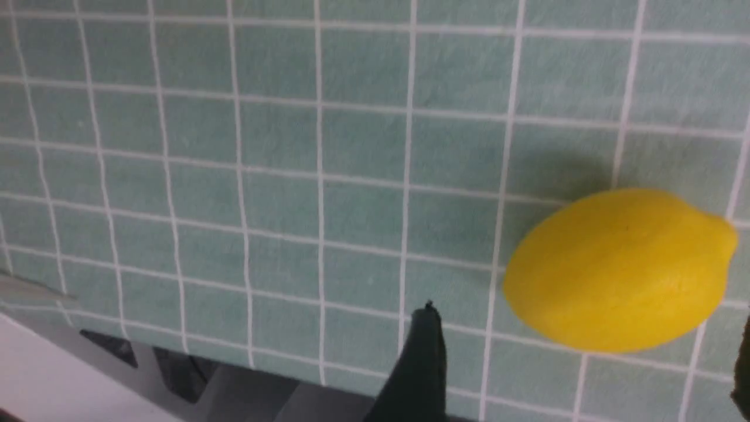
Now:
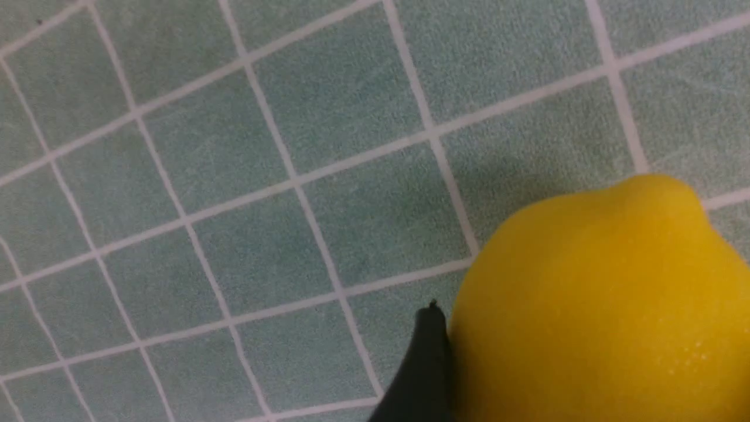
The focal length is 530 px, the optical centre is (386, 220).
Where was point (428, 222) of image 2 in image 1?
[493, 76]
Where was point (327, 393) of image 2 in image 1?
[370, 169]
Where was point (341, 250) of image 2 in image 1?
[426, 75]
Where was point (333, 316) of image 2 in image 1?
[399, 117]
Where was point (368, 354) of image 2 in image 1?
[412, 151]
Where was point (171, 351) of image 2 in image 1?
[262, 104]
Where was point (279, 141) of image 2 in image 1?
out of view
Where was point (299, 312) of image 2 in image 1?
[376, 107]
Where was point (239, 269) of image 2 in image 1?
[344, 62]
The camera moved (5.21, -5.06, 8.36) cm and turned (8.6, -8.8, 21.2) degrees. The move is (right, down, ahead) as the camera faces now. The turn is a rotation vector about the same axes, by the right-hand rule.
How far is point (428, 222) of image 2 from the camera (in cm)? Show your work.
Same point in image 1: (493, 76)
Lens distortion: small
Corrected for the turn = (493, 76) rotated by (-8.6, 8.8, -21.2) degrees = (528, 110)
Disparity in y = 110 - 222 = -112 px
Pixels from centre = 110 - 220 = -110 px
Depth = (focal length * move down - pixels from centre * move ahead) / disparity = (530 * (-5.06) - (-110) * 8.36) / (-112) = (-2681.8 - (-919.6)) / (-112) = -1762.2 / (-112) = 15.7 cm
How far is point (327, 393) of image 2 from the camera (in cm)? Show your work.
Same point in image 1: (370, 169)
Lens distortion: small
Corrected for the turn = (370, 169) rotated by (-8.6, 8.8, -21.2) degrees = (447, 241)
Disparity in y = 241 - 393 = -152 px
Pixels from centre = 241 - 220 = 21 px
Depth = (focal length * move down - pixels from centre * move ahead) / disparity = (530 * (-5.06) - 21 * 8.36) / (-152) = (-2681.8 - 175.56) / (-152) = -2857.36 / (-152) = 18.8 cm
